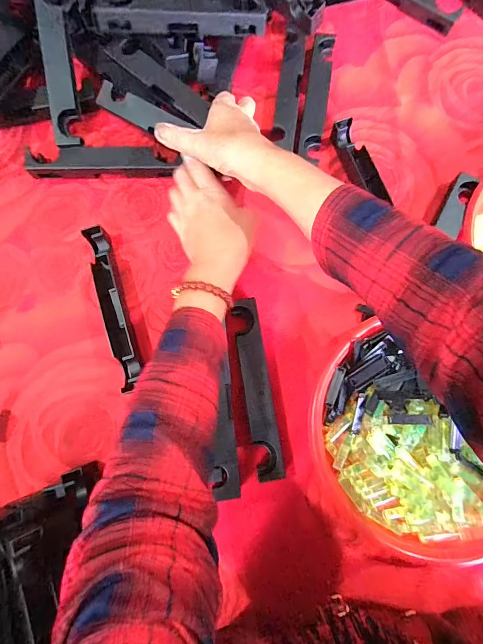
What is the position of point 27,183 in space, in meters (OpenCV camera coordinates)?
(-0.275, -0.178, 0.451)

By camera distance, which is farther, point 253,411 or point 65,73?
point 65,73

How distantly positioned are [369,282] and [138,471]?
0.739 feet

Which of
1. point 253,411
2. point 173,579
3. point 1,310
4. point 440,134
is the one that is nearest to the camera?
point 173,579

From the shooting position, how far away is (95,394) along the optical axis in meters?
0.408

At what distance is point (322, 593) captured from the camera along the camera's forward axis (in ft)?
1.204

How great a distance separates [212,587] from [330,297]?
307 mm

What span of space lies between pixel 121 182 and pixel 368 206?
319mm

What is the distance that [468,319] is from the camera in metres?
0.237

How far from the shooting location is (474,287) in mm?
235

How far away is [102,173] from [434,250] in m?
0.403

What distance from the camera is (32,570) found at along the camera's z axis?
12.27 inches

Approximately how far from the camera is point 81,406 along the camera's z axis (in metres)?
0.405

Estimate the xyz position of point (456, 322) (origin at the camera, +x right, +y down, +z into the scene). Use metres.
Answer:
(0.145, 0.000, 0.237)

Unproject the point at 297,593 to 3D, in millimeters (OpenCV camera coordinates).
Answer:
(58, 284, 367)

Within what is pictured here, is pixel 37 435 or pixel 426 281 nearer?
pixel 426 281

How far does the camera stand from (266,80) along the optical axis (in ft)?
1.580

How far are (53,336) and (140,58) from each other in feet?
1.153

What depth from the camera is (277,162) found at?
0.314 m

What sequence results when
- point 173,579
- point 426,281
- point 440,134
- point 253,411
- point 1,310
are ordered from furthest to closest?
point 440,134
point 1,310
point 253,411
point 426,281
point 173,579

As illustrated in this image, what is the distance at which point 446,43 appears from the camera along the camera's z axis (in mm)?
487

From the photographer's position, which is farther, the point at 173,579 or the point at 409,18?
the point at 409,18

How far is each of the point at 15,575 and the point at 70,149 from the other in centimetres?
45.7
